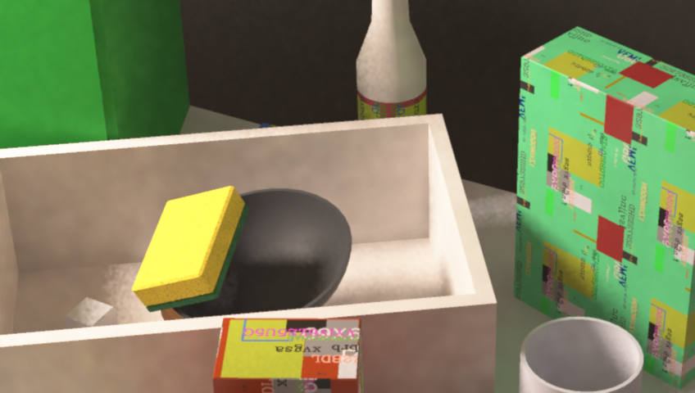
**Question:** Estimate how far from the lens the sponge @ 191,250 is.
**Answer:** 1.26 metres

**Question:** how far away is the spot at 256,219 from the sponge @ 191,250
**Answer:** 0.11 metres

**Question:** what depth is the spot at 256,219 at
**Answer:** 1.36 metres

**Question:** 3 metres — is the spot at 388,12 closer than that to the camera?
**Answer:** yes

